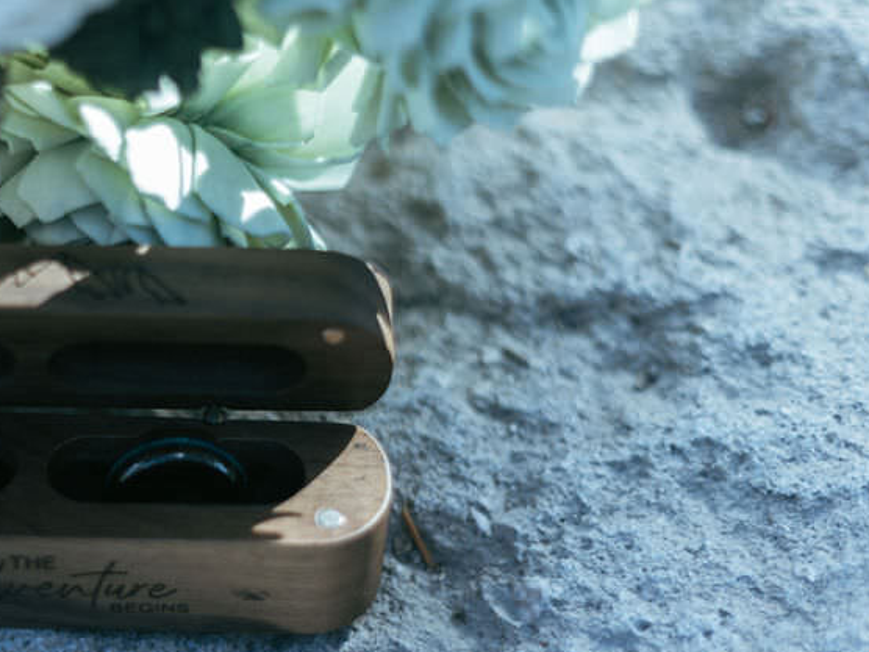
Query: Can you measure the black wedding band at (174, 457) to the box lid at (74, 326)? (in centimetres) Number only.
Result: 2.7
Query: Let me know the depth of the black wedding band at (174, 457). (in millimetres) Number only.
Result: 356
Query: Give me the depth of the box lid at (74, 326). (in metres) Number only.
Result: 0.352
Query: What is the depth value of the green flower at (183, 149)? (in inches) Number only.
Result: 13.5
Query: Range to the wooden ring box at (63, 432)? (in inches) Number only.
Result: 14.4
